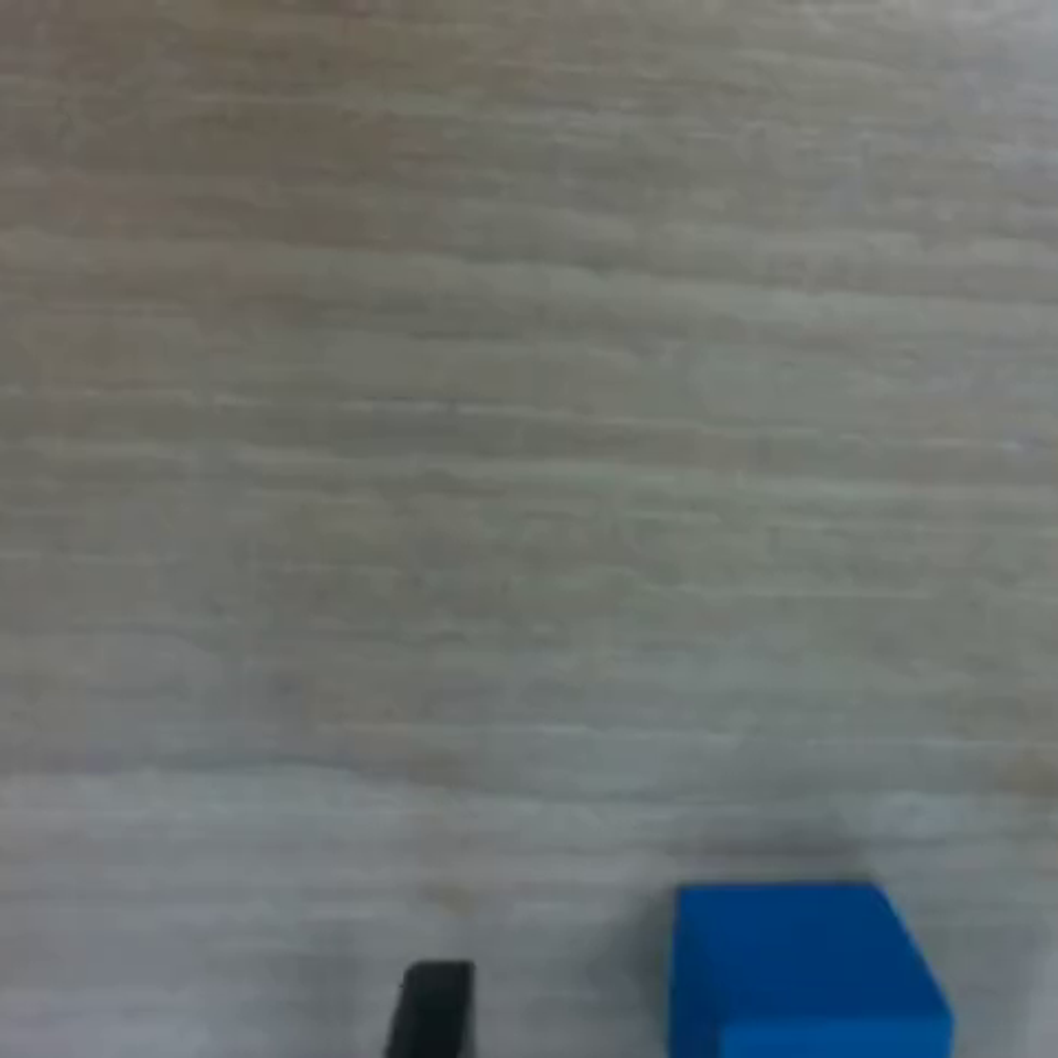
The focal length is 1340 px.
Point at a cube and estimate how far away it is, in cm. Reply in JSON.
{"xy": [787, 970], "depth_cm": 15.0}
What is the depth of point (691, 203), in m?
0.14
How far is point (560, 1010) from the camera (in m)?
0.17
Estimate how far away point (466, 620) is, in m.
0.15
